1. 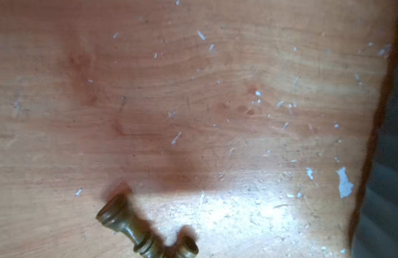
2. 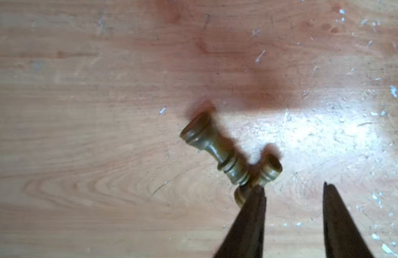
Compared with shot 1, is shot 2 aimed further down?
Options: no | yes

yes

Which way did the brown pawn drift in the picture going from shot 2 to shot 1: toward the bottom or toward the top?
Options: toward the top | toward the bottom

toward the bottom

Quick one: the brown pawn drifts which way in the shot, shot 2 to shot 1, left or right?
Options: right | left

left

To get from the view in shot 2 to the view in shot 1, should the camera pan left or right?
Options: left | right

right

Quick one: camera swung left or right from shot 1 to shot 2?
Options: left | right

left

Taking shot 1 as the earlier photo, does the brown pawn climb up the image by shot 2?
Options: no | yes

yes

